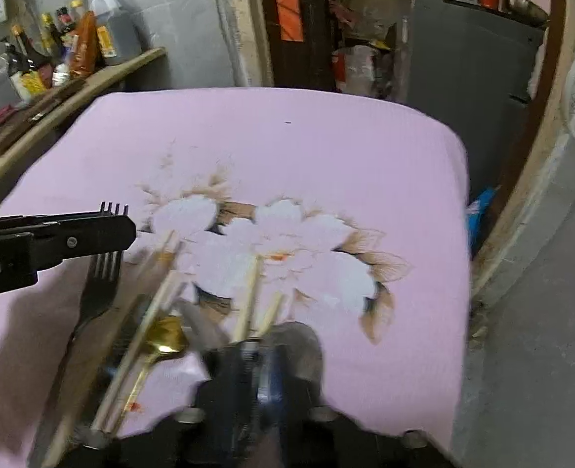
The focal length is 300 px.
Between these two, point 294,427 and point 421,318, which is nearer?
point 294,427

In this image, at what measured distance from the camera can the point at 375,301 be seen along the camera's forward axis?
0.503ft

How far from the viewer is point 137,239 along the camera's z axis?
0.20 m

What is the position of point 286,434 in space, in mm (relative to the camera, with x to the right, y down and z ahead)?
(1, 53, 69)

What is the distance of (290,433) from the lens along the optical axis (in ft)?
0.23

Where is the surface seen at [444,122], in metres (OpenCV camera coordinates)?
(0.532, -0.386, 0.880)

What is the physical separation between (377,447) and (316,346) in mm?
78

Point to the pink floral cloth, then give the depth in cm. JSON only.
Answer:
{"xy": [297, 163], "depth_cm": 23.3}

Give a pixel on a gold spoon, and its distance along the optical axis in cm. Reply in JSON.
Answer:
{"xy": [161, 341], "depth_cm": 14.0}

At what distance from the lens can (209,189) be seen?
224 millimetres

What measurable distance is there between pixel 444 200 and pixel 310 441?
0.19 meters

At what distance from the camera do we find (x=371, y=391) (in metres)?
0.12

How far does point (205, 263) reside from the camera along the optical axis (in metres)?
0.18

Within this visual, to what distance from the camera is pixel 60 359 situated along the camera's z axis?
0.439 ft

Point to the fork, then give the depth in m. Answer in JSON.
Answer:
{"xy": [100, 286], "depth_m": 0.155}

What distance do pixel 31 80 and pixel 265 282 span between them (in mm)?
905

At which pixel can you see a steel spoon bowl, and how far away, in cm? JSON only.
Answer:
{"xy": [300, 341], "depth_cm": 13.9}

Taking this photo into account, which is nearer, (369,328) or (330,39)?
(369,328)

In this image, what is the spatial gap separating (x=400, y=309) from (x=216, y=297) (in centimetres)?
10.1

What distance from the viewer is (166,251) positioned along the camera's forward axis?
0.613 ft

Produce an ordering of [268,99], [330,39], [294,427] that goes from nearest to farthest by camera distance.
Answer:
[294,427] < [268,99] < [330,39]
